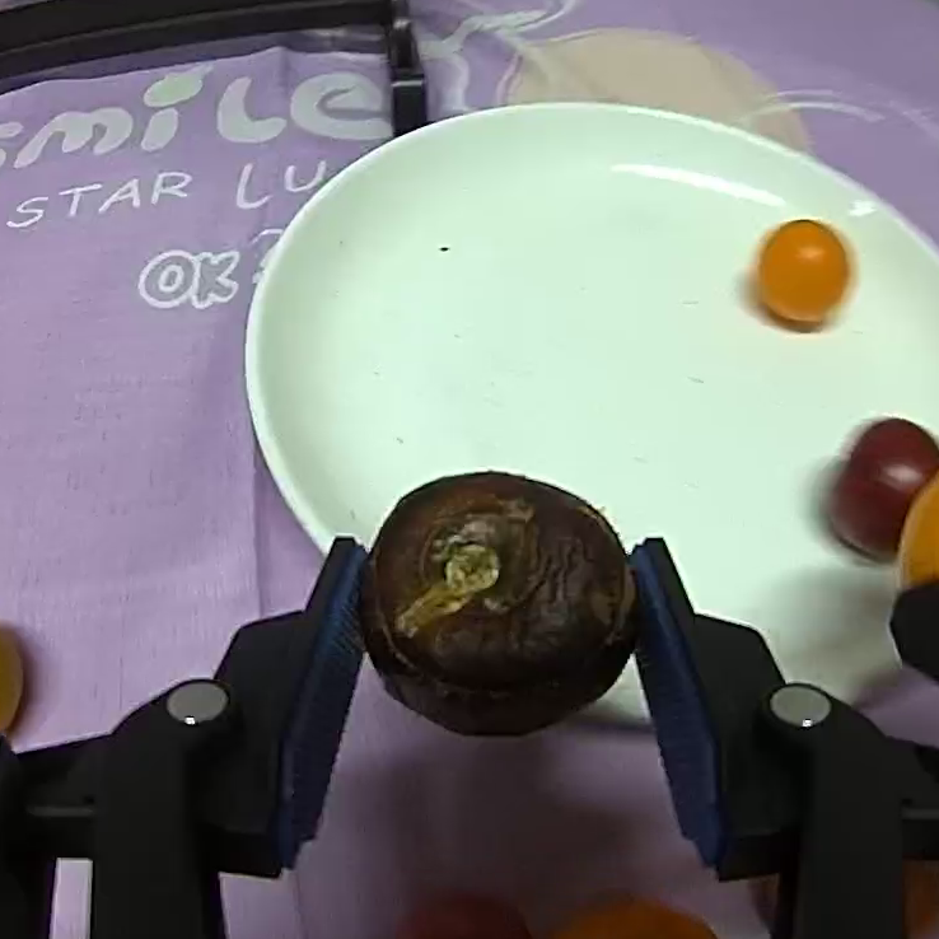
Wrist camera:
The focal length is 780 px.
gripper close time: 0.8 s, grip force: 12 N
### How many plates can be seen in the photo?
One plate

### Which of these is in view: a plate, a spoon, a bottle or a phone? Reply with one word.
Plate

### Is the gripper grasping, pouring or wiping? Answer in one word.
Grasping

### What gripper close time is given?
0.8 s

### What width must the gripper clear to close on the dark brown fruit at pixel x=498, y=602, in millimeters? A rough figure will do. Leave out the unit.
38

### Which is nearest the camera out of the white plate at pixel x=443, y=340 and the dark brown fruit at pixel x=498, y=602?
dark brown fruit

